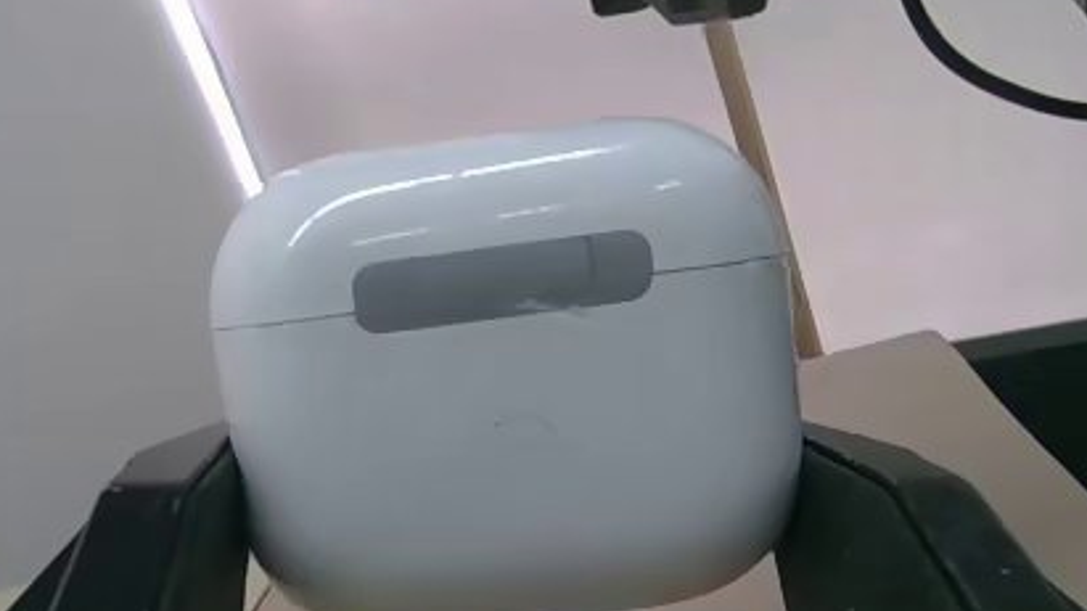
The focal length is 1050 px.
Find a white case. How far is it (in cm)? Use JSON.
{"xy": [506, 353], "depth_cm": 8.6}
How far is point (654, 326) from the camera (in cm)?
8.6
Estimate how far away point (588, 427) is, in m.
0.087
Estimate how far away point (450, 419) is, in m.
0.087
